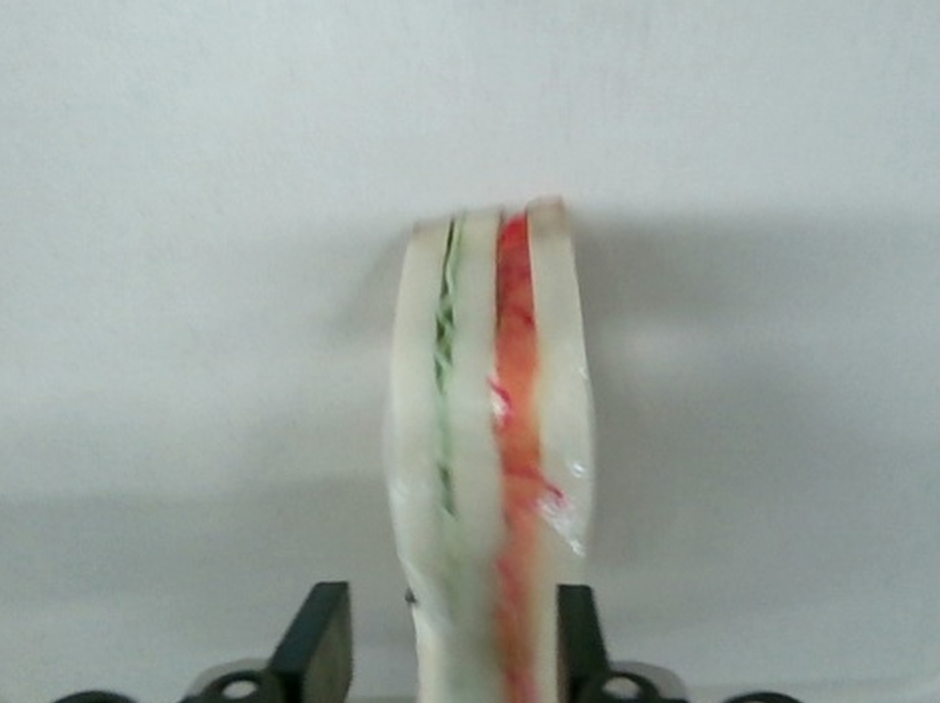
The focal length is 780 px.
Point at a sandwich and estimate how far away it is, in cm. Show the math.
Location: (492, 425)
Opposite edges: (394, 530), (590, 518)
Size in the image = √((590 − 394)² + (530 − 518)²) = 196 px
True size ≈ 4.6 cm
Depth = focal length × true size ÷ size in the image = 780 × 4.6 ÷ 196 = 18.3 cm
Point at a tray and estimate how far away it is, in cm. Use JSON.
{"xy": [131, 283], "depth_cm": 22.6}
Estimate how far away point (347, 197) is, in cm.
22.3
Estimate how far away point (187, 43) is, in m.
0.207
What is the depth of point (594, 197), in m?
0.227
